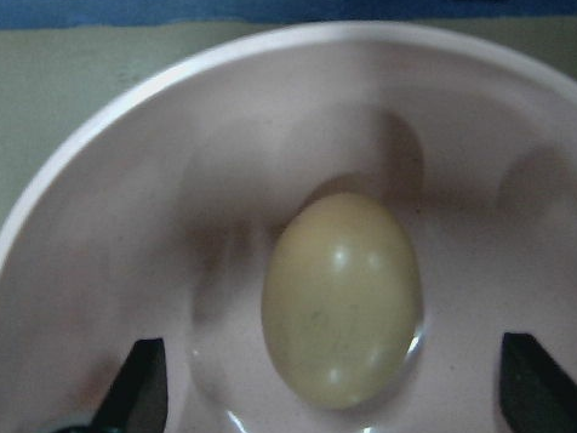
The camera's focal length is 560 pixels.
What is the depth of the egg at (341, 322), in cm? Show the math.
Physical span ≈ 5.7 cm
Edges: (341, 193), (341, 408)
Span in pixels = 408 - 193 = 215 px
Depth = focal length · physical span / span in pixels = 560 · 5.7 / 215 = 14.8 cm
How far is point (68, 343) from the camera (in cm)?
13.6
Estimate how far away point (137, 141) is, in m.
0.121
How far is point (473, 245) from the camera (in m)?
0.163
